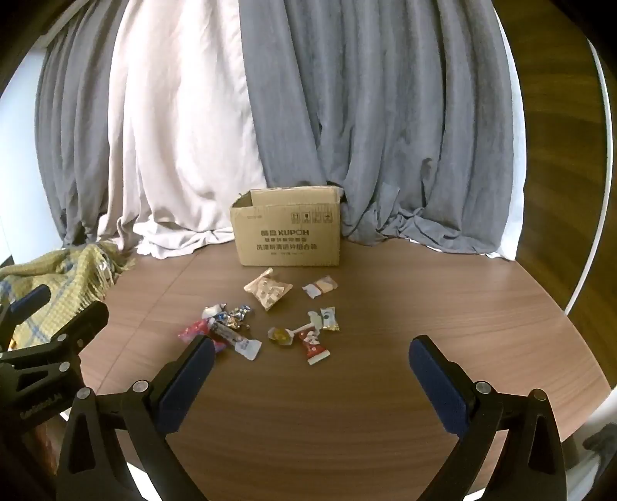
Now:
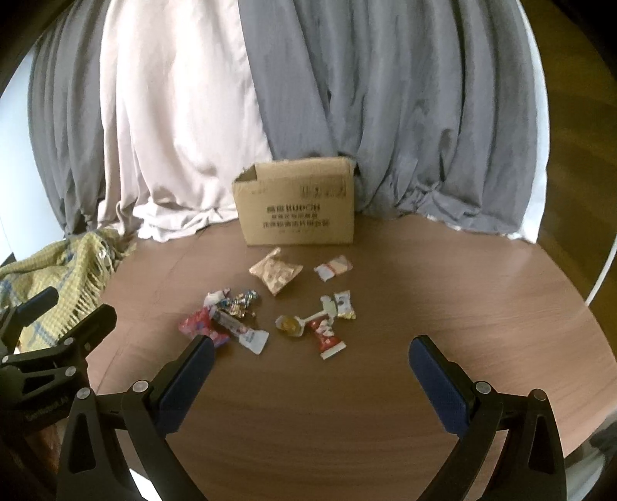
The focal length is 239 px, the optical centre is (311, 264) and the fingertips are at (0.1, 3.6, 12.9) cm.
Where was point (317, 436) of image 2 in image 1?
[305, 429]
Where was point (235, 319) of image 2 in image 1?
[231, 330]
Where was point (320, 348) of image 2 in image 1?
[307, 355]
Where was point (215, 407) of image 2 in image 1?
[212, 405]
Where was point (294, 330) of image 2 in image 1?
[284, 339]
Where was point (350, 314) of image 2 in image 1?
[334, 326]
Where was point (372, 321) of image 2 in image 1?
[355, 332]
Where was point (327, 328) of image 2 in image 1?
[313, 338]
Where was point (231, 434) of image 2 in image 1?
[226, 429]
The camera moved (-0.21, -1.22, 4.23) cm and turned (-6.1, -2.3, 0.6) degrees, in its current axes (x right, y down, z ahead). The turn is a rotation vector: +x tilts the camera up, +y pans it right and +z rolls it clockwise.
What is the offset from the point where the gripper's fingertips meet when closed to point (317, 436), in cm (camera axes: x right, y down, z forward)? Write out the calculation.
In image 1: (305, 429)
Lens distortion: large, but it mostly cancels out here
Corrected for the turn = (305, 429) rotated by (6.1, 2.3, -0.6) degrees = (316, 394)
Disparity in y = 394 − 436 = -42 px
Pixels from centre = 394 − 264 = 130 px
Depth = (focal length × move down − pixels from centre × move ahead) / disparity = (239 × (-1.22) − 130 × 4.23) / (-42) = (-291.58 − 549.9) / (-42) = -841.48 / (-42) = 20.0 cm
Right of the camera ≈ 0.7 cm
Down from the camera ≈ 17.7 cm
From the fingertips = (right, down, depth) − fingertips = (0.7, 17.7, 20.0) − (0.1, 3.6, 12.9) = (0.6, 14.1, 7.1) cm
Between the fingers? no
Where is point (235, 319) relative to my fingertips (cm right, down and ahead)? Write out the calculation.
In image 1: (231, 330)
Lens distortion: too large to triangulate
Depth by eye ≈ 32.0 cm
Right of the camera ≈ -10.9 cm
Down from the camera ≈ 7.8 cm
From the fingertips = (right, down, depth) − fingertips = (-10.9, 7.8, 32.0) − (0.1, 3.6, 12.9) = (-11.0, 4.2, 19.1) cm
Between the fingers? no
